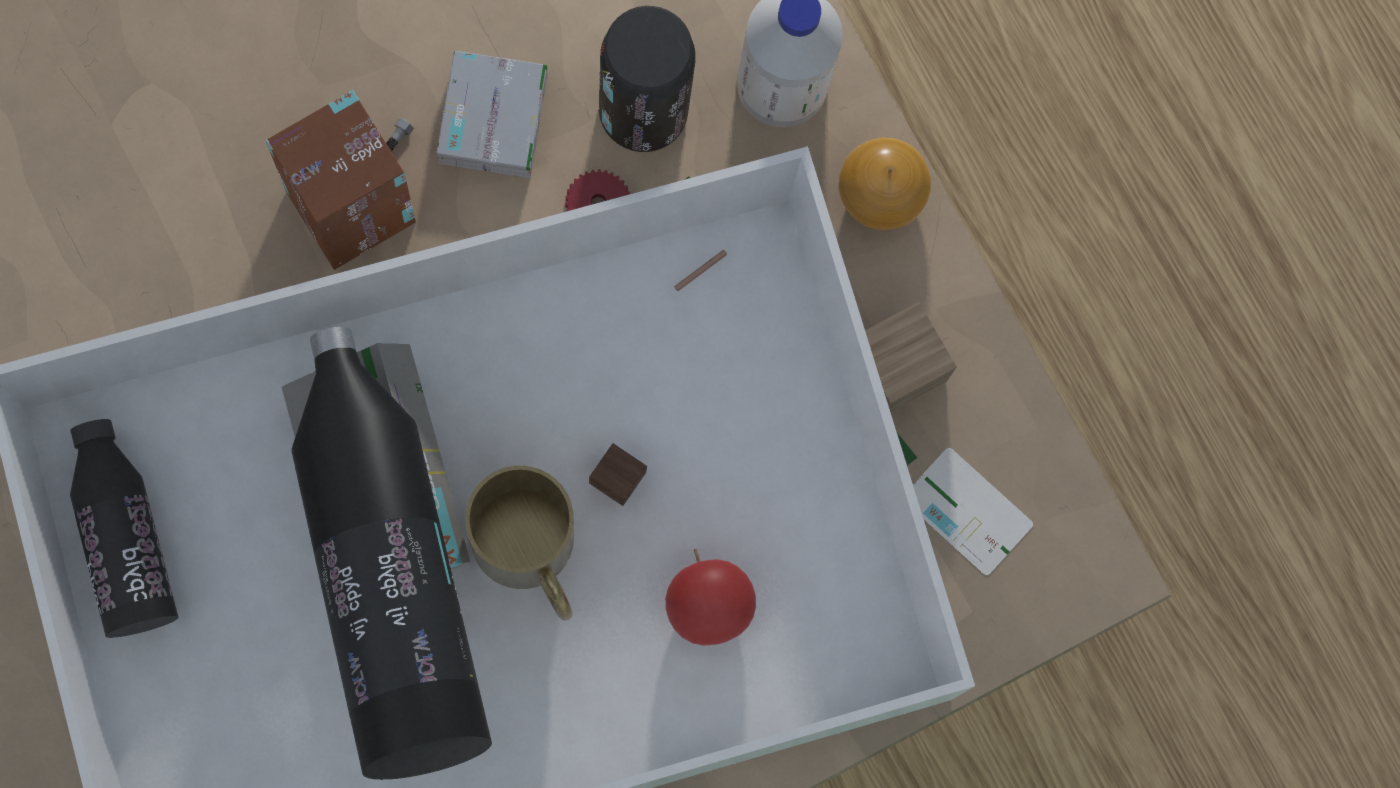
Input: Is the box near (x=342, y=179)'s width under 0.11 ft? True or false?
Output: False
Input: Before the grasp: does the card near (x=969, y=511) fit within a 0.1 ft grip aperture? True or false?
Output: False
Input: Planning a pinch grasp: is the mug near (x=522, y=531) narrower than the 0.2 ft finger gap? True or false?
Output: False
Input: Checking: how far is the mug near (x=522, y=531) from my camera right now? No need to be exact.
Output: ~6 ft
